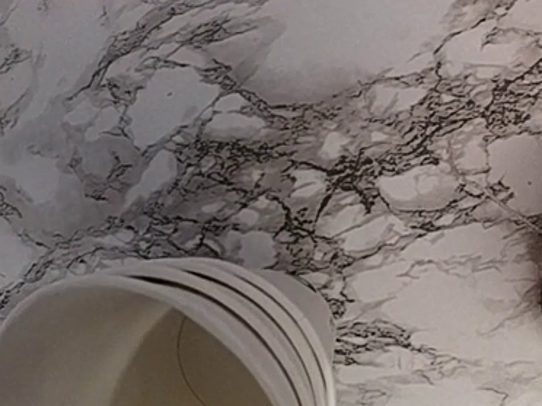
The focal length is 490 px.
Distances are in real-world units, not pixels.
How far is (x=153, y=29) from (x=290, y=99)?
0.097 m

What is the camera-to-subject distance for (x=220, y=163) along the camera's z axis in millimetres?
265

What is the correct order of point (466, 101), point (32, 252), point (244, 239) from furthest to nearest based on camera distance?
point (32, 252)
point (244, 239)
point (466, 101)

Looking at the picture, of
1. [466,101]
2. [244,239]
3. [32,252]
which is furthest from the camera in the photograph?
[32,252]

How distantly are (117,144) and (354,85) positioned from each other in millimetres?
140

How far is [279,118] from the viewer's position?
259 millimetres

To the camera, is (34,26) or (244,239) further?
(34,26)

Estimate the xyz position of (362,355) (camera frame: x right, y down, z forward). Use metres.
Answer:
(0.047, 0.078, 0.242)

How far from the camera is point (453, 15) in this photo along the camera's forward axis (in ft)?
0.783

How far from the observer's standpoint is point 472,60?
0.235 metres

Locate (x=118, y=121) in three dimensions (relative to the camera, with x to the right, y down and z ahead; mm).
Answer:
(-90, -50, 283)

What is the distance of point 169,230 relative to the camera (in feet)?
0.889

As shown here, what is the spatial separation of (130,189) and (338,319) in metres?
0.139

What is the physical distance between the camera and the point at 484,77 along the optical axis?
0.234 meters

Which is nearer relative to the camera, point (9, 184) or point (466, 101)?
point (466, 101)

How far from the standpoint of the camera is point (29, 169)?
0.979 feet

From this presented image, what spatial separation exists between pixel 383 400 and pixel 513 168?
138 mm

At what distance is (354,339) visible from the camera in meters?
0.244

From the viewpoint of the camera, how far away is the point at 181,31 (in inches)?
10.85

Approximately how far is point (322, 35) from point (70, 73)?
0.527 ft

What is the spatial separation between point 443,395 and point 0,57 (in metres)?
0.361

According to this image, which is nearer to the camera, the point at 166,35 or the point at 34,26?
the point at 166,35

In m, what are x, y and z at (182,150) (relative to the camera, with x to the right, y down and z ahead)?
(-0.049, -0.030, 0.271)
